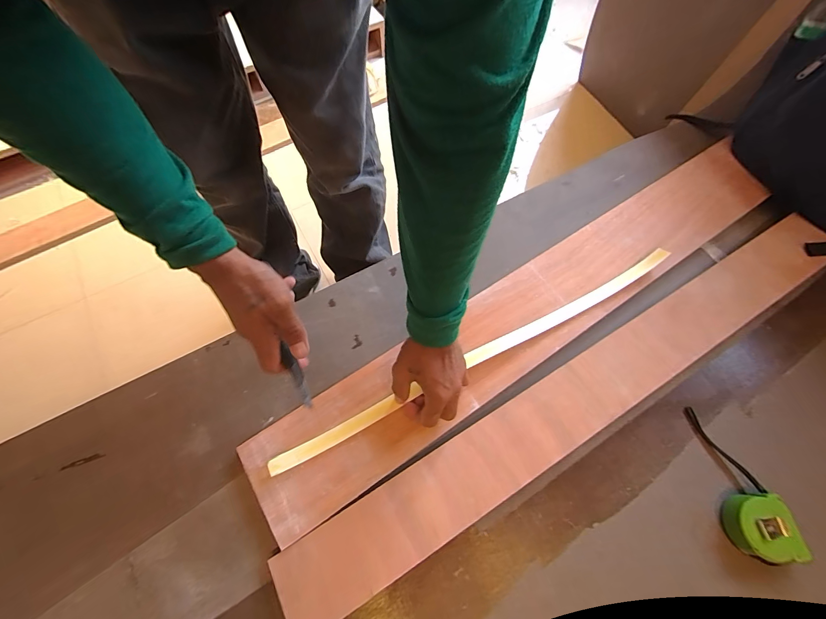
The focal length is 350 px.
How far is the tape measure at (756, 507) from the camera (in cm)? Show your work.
Edge pixels: (684, 407), (811, 560)
Real size ≈ 26.9 cm
Size in the image = √((811 - 684)² + (560 - 407)²) = 199 px
Depth = focal length · real size / size in the image = 350 · 26.9 / 199 = 47.3 cm
